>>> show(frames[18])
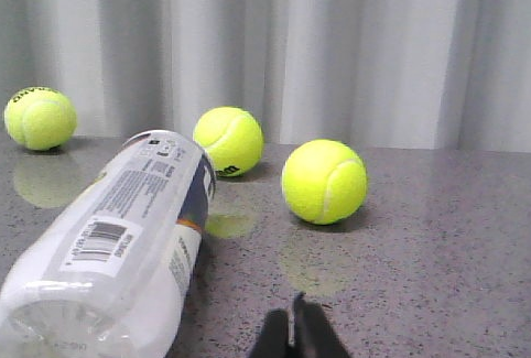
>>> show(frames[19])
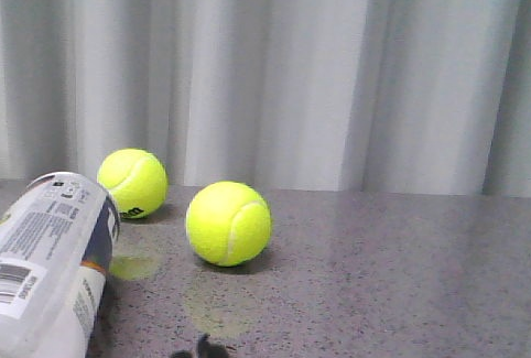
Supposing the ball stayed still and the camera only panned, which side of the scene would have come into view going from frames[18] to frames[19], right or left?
right
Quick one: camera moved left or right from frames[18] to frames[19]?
right
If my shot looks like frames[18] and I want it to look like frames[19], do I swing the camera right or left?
right
